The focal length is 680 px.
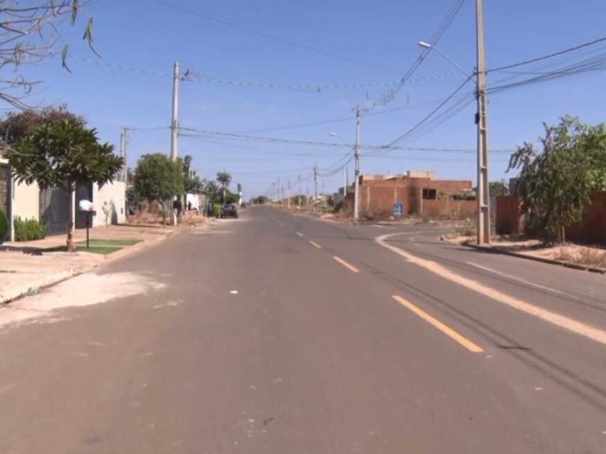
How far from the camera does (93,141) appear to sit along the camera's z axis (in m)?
20.4

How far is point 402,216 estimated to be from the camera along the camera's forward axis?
68564 mm

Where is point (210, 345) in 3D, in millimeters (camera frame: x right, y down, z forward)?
(-1108, 1418, 8144)

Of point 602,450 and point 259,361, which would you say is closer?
point 602,450

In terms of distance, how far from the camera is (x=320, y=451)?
475 cm

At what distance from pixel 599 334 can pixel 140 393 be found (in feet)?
20.0

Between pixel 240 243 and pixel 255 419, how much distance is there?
2279 centimetres

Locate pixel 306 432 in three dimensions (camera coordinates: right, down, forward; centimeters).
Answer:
(2, 155, 511)

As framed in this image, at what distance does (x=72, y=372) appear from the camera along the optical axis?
694cm

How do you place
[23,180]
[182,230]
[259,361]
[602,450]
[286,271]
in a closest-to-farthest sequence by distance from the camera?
1. [602,450]
2. [259,361]
3. [286,271]
4. [23,180]
5. [182,230]

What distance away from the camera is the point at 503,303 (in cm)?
1165

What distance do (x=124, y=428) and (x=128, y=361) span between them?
87.6 inches

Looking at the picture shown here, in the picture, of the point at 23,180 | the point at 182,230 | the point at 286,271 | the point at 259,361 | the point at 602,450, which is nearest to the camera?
the point at 602,450

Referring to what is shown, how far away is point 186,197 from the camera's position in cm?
7175

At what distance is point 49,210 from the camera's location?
98.0 feet

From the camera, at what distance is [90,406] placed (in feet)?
19.0

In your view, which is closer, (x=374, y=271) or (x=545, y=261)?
(x=374, y=271)

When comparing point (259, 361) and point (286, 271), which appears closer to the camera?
point (259, 361)

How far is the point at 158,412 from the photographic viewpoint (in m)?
5.63

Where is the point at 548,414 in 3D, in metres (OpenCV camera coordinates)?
(2.02, 1.54, 5.56)

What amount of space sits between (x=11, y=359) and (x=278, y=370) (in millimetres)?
2977

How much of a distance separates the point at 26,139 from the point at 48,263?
13.7 feet

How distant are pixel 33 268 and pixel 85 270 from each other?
147 cm
